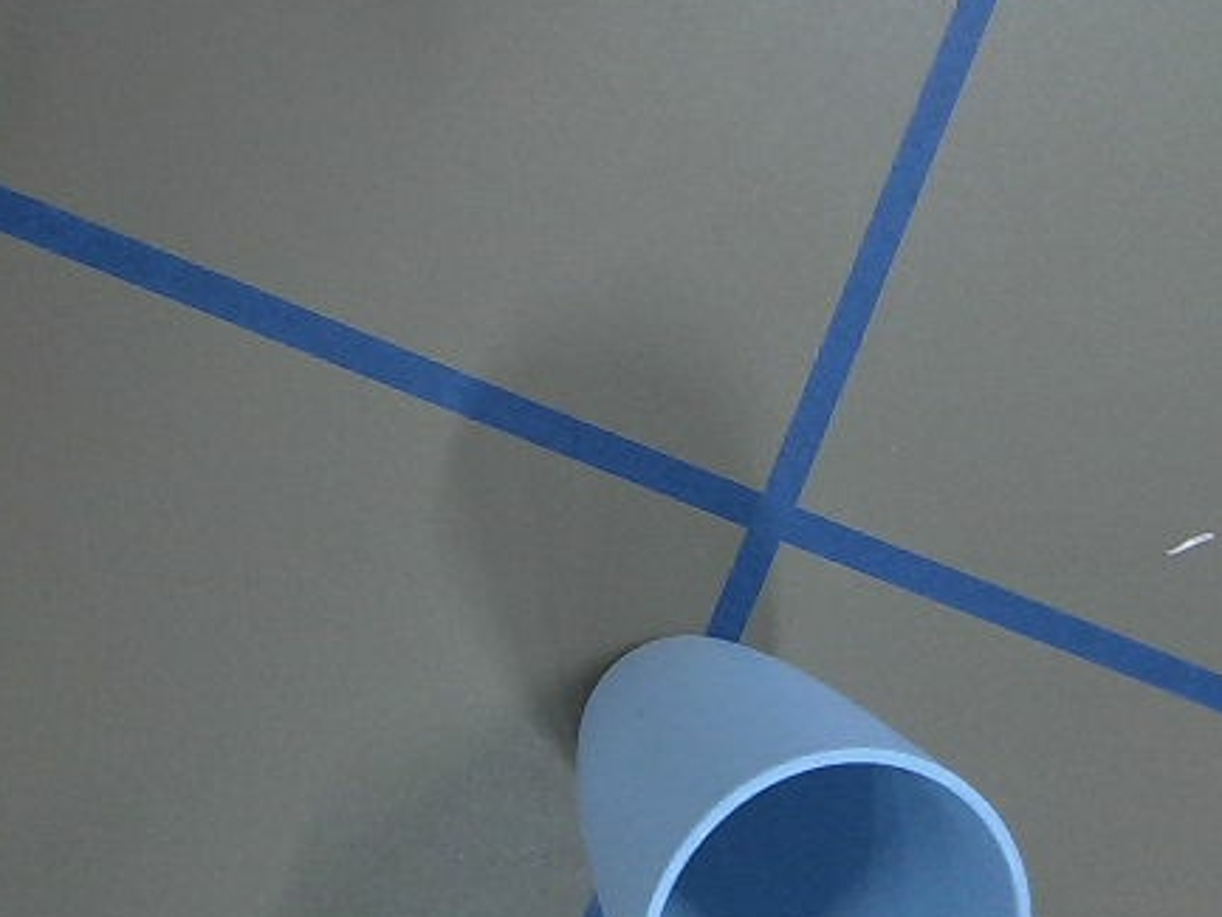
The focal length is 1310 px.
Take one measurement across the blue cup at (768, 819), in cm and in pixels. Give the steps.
True span ≈ 8.9 cm
Edges: (582, 819), (1000, 819)
Apparent span = 1000 − 582 = 418 px
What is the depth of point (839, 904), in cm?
30.0
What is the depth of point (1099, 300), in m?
0.36
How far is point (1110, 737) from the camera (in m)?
0.37
